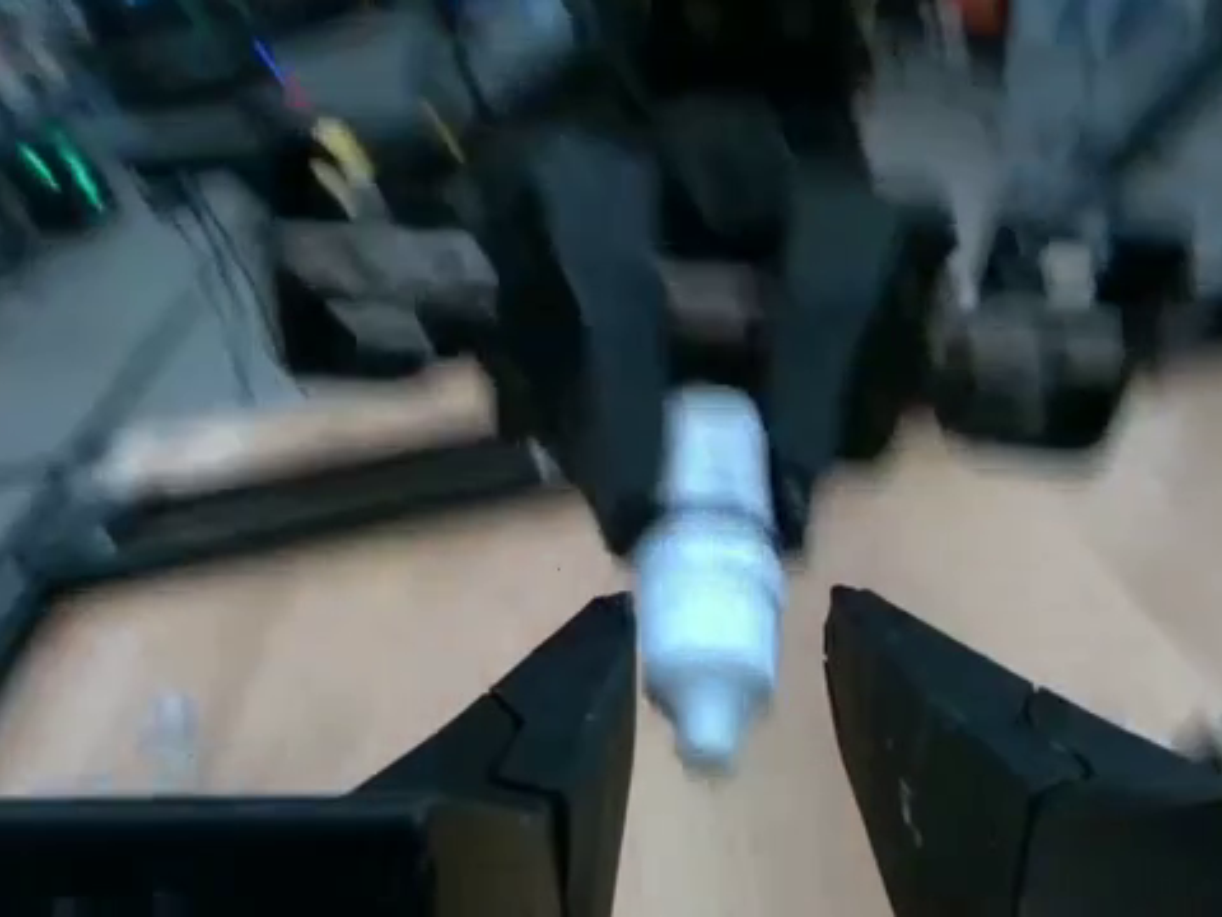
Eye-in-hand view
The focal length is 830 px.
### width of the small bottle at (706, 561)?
around 1.7 centimetres

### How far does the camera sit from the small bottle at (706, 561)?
around 8.9 centimetres

